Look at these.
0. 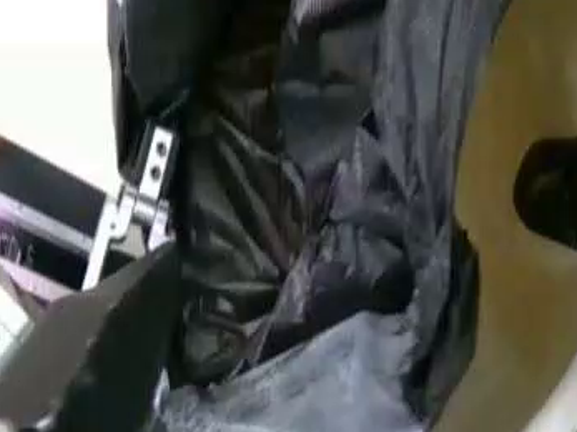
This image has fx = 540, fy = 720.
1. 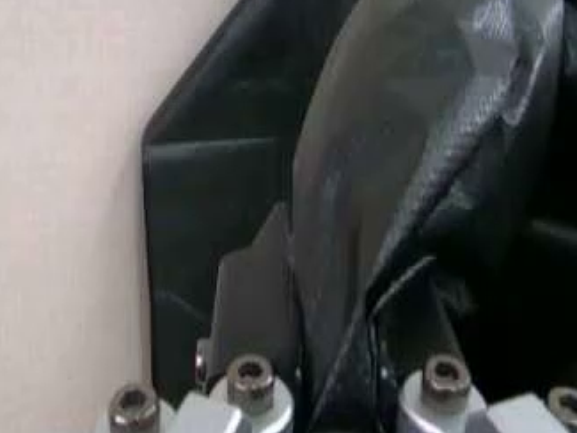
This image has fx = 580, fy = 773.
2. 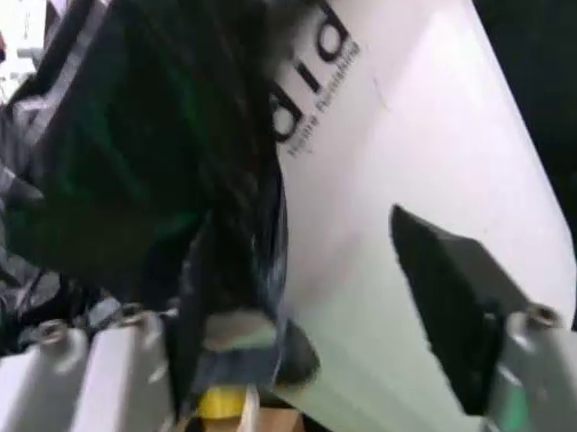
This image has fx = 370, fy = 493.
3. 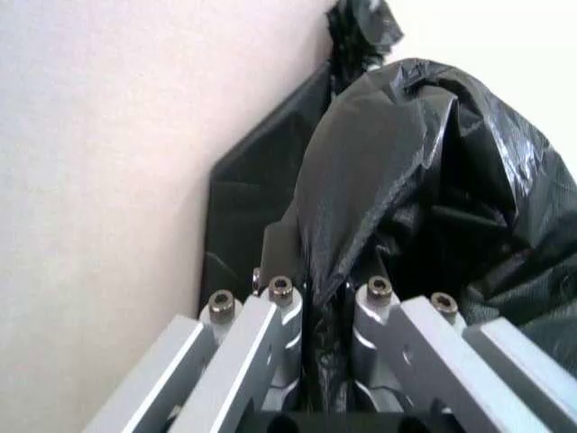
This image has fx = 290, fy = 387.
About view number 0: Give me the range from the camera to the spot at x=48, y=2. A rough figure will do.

569 mm.

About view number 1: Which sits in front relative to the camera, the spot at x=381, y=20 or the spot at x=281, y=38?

The spot at x=381, y=20.

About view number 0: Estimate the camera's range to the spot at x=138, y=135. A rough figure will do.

278 mm.

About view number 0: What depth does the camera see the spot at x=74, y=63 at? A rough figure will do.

613 mm.

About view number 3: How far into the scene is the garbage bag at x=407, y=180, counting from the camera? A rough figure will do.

104 mm.

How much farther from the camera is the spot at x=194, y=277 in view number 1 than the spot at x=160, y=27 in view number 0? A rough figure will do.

62 mm.

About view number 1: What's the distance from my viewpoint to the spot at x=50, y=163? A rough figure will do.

284 mm.

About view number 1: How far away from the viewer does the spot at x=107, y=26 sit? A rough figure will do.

286 mm.

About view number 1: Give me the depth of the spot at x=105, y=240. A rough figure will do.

309 mm.

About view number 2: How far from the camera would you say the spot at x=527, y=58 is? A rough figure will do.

329 mm.

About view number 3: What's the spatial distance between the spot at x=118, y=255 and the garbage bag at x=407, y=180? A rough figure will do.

283 mm.

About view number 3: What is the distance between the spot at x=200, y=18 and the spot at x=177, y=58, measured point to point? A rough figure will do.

35 mm.

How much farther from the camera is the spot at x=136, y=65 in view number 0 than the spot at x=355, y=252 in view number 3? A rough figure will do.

165 mm.

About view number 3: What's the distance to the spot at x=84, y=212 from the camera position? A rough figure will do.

265 mm.

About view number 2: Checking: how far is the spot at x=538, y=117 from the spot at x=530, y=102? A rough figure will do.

12 mm.

